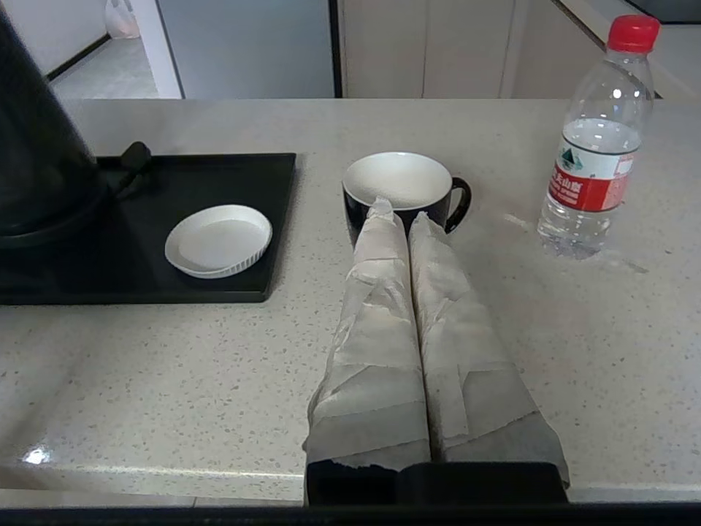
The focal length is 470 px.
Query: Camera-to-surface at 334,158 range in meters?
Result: 0.589 m
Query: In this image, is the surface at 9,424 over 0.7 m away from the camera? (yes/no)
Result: no
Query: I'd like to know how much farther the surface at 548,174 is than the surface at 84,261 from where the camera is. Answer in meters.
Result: 0.087 m
